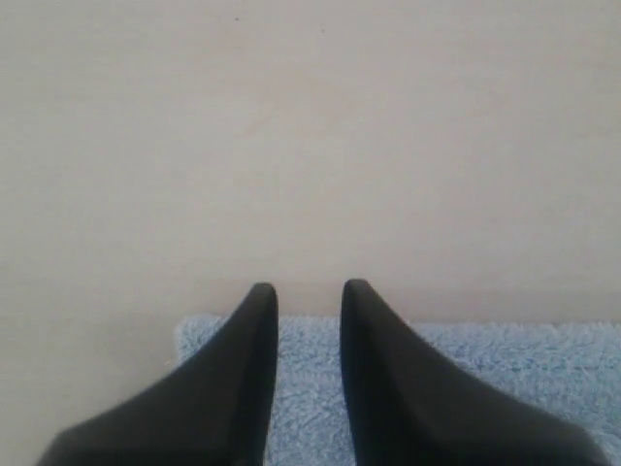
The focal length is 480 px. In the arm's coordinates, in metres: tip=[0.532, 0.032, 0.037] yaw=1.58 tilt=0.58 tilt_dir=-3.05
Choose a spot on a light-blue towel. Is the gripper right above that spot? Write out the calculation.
Light-blue towel: pixel (561, 368)
Where the gripper would land: (321, 332)
Error right in the image ≈ 0.081 m
Error up in the image ≈ -0.012 m
Image right, in the arm's axes = (cos(yaw), sin(yaw)) = (cos(1.58), sin(1.58)) = (-0.009, 1.000)
Image up, in the arm's axes = (-sin(yaw), cos(yaw)) = (-1.000, -0.009)
Move = error right · image right + error up · image up = 0.081 · (-0.009, 1.000) + (-0.012) · (-1.000, -0.009) = (0.011, 0.081) m
Goal = tip + move = (0.532, 0.032) + (0.011, 0.081) = (0.543, 0.113) m
Distance to move = √(0.011² + 0.081²) = 0.082 m
Lined up (within 0.02 m)? 0.082 ≥ 0.02, so no
